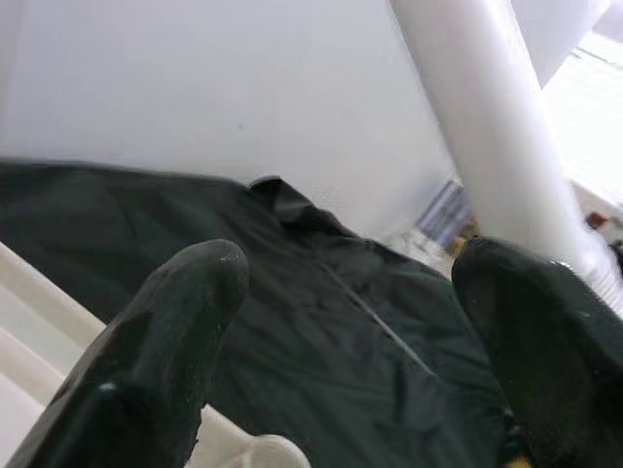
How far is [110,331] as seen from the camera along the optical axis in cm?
6.1

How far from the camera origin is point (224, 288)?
0.276 feet

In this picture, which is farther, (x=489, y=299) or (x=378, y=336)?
(x=378, y=336)

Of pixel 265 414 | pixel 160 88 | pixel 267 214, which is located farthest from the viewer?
pixel 267 214

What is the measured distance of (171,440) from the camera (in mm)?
63

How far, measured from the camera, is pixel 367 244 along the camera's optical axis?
789mm

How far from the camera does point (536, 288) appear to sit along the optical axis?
0.07 metres

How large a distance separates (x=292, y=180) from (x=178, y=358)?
2.477 ft

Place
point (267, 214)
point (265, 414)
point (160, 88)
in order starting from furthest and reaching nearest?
point (267, 214) → point (160, 88) → point (265, 414)

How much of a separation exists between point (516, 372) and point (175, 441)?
0.207ft

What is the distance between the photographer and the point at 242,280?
0.313 feet

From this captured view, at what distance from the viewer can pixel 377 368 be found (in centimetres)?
49.5

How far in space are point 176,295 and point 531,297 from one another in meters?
0.06

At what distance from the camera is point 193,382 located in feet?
0.22

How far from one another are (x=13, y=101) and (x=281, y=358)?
1.182 ft

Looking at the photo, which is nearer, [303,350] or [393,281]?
[303,350]

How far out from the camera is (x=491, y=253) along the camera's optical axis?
85mm

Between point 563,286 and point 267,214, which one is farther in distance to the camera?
point 267,214

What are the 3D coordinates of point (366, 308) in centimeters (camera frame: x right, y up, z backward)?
(7.8, -11.7, -61.2)

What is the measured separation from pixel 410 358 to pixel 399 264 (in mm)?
272

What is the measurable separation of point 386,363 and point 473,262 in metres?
0.46

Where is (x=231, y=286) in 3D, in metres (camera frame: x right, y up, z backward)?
(-0.019, -0.012, -0.087)

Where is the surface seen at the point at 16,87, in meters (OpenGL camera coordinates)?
(-0.279, 0.135, -0.361)
